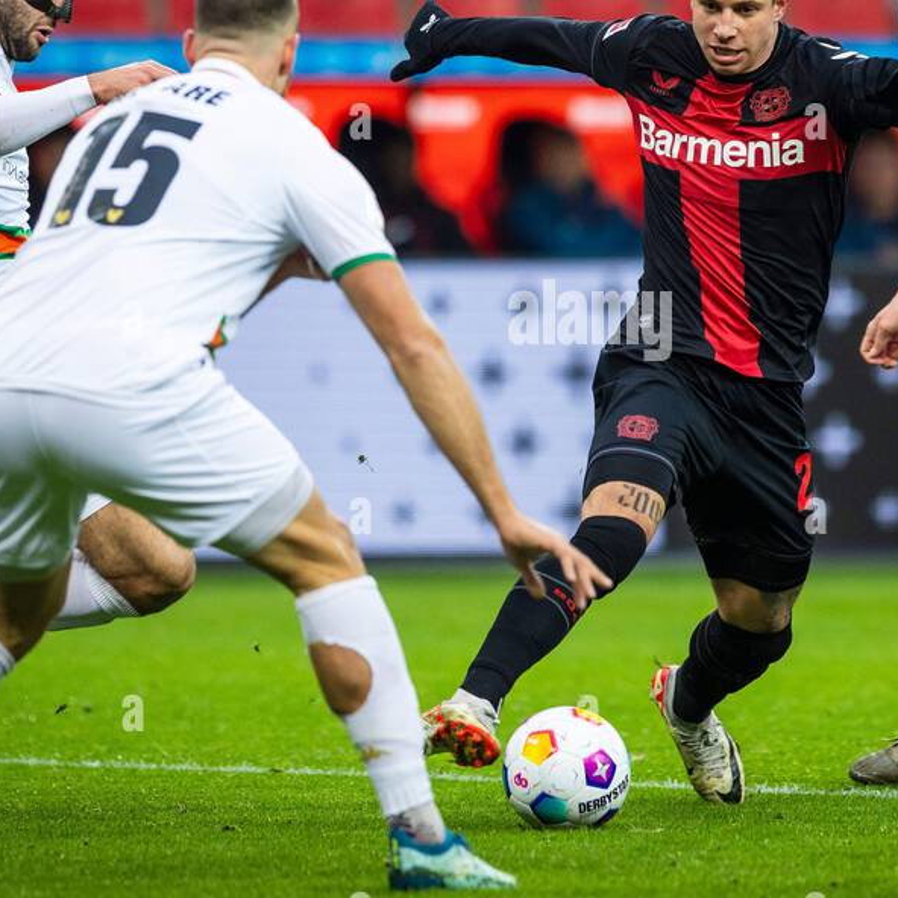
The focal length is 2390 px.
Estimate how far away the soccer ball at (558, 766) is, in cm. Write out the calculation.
Edge pixels: (502, 766), (631, 766)
Actual span ~ 31.1 cm
Span in the image = 631 - 502 = 129 px
Depth = focal length * actual span / span in the image = 2390 * 31.1 / 129 = 576.2 cm
